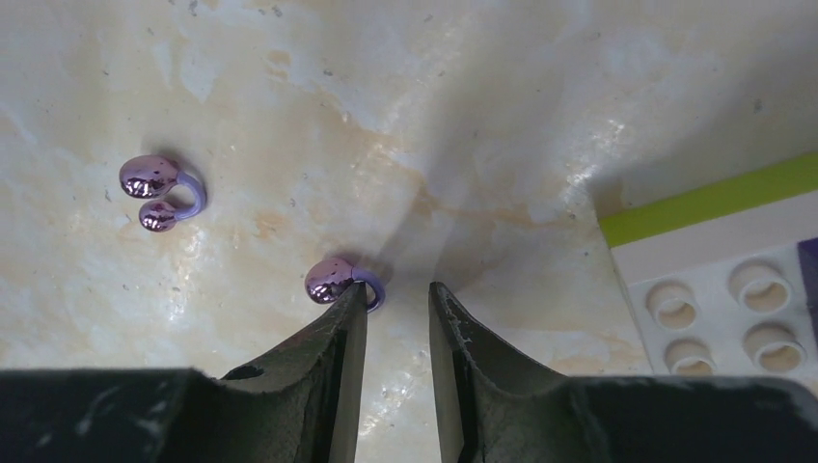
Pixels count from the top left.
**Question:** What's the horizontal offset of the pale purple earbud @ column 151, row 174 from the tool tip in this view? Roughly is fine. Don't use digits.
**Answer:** Left nine centimetres.

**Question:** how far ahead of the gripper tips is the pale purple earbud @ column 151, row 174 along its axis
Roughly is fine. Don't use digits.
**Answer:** Three centimetres.

